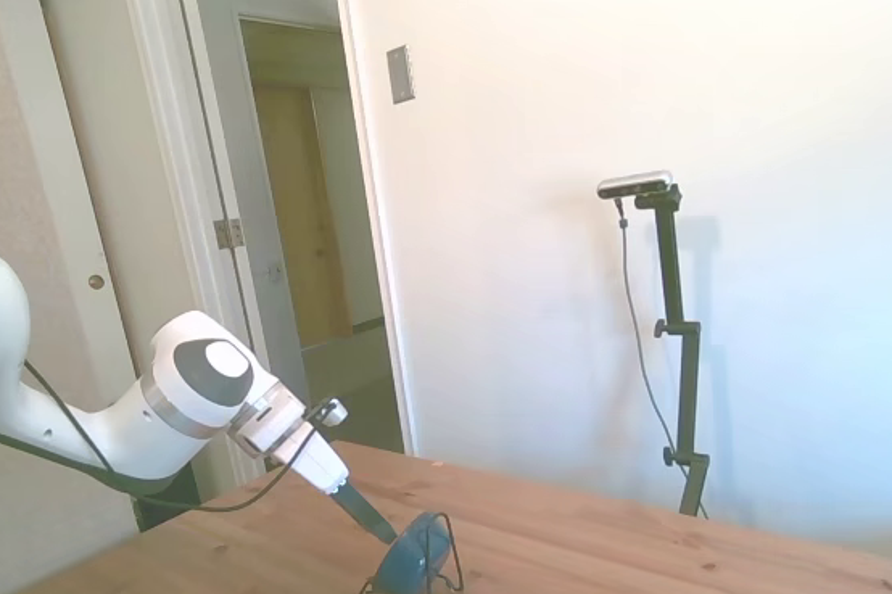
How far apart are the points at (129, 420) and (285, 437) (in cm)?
15.4
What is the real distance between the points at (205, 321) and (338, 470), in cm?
23.4
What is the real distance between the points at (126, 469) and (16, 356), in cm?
18.5
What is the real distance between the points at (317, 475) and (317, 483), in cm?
0.8
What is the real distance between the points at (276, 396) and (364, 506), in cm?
16.2
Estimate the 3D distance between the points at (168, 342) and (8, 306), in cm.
21.1
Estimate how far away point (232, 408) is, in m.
0.644
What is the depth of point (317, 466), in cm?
67.2
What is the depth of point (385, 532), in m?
0.737
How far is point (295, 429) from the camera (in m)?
0.684
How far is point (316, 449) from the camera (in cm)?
67.5
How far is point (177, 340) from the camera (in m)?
0.671
